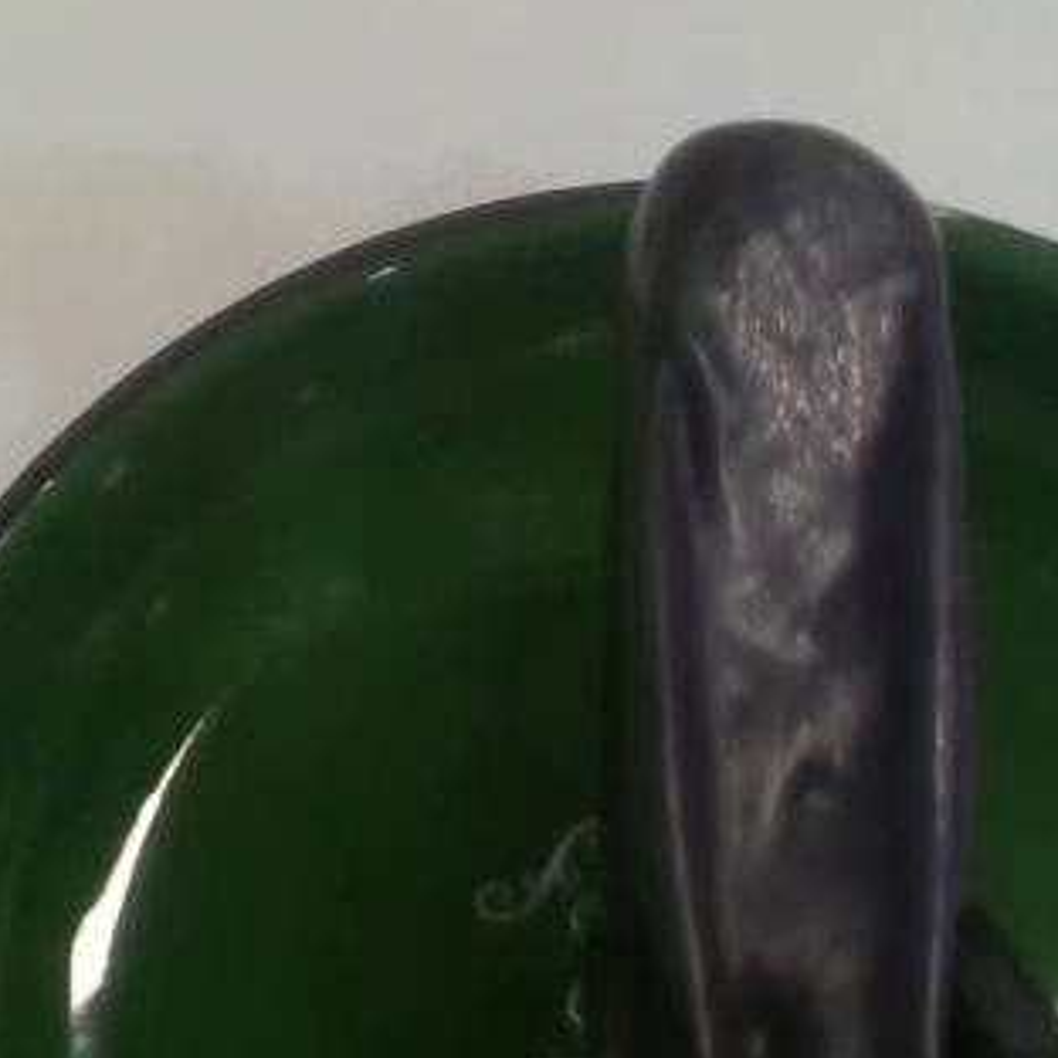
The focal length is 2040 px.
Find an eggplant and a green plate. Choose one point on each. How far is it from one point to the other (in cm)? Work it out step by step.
Eggplant: pixel (781, 717), depth ≈ 17.0 cm
Green plate: pixel (181, 890), depth ≈ 28.5 cm
Difference in the image plane ≈ 6.8 cm
Depth difference = 28.5 − 17.0 = 11.5 cm
Total distance = √(difference in the image plane² + depth difference²) = √(6.8² + 11.5²) = 13.4 cm
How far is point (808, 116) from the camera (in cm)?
33.2
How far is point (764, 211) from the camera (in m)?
0.185
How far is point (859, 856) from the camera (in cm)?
16.7
